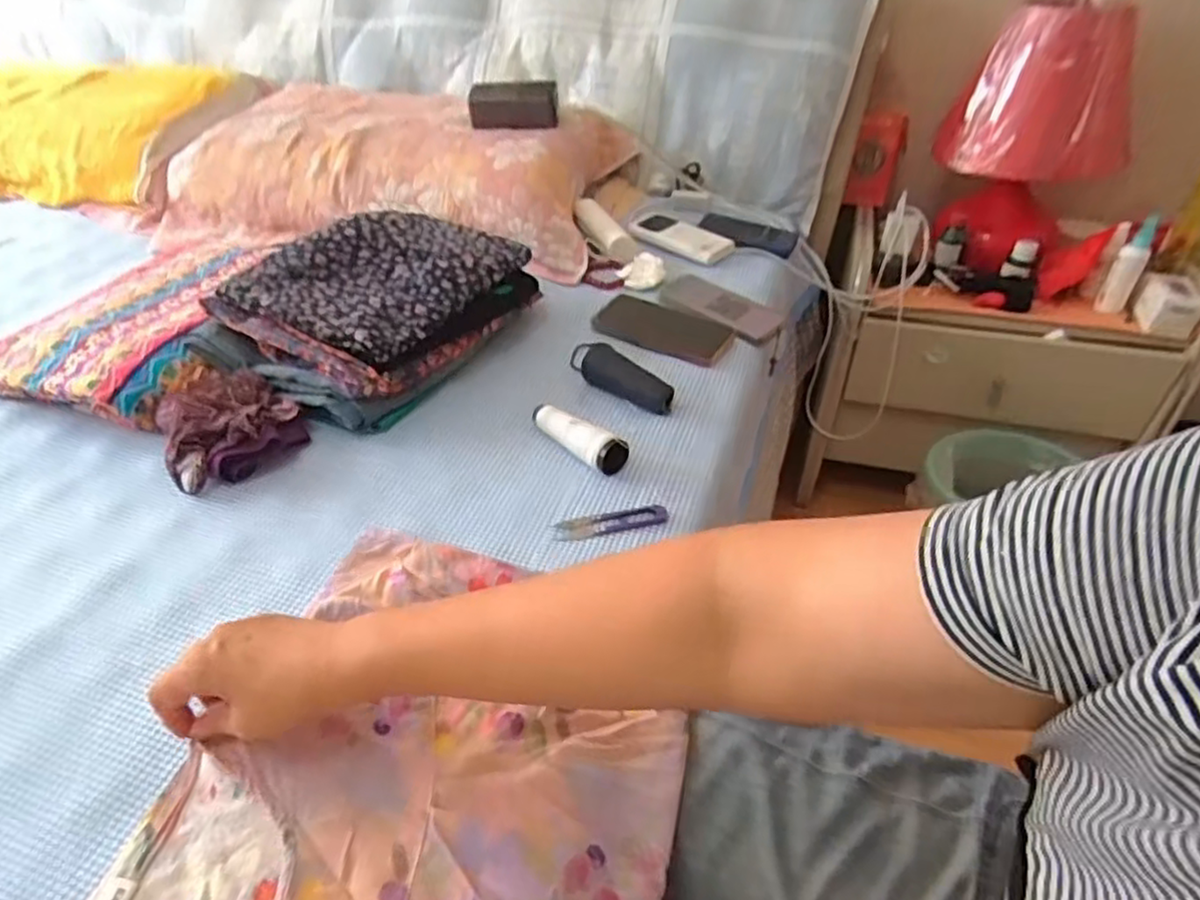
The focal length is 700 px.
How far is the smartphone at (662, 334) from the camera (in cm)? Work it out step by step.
Edges: (599, 310), (725, 349)
Actual size parallel to the image plane ≈ 16.0 cm
Size in the image = √((725 − 599)² + (349 − 310)²) = 132 px
Distance = focal length × actual size ÷ size in the image = 700 × 16.0 ÷ 132 = 84.8 cm
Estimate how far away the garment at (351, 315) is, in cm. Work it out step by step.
Edges: (206, 304), (536, 280)
Actual size parallel to the image plane ≈ 37.3 cm
Size in the image = √((536 − 206)² + (304 − 280)²) = 331 px
Distance = focal length × actual size ÷ size in the image = 700 × 37.3 ÷ 331 = 78.9 cm
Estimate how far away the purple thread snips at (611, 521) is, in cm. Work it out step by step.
Edges: (554, 533), (668, 512)
Actual size parallel to the image plane ≈ 10.3 cm
Size in the image = √((668 − 554)² + (533 − 512)²) = 116 px
Distance = focal length × actual size ÷ size in the image = 700 × 10.3 ÷ 116 = 62.2 cm
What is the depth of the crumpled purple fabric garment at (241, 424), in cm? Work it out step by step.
Edges: (164, 454), (302, 410)
Actual size parallel to the image plane ≈ 14.2 cm
Size in the image = √((302 − 164)² + (454 − 410)²) = 145 px
Distance = focal length × actual size ÷ size in the image = 700 × 14.2 ÷ 145 = 68.6 cm
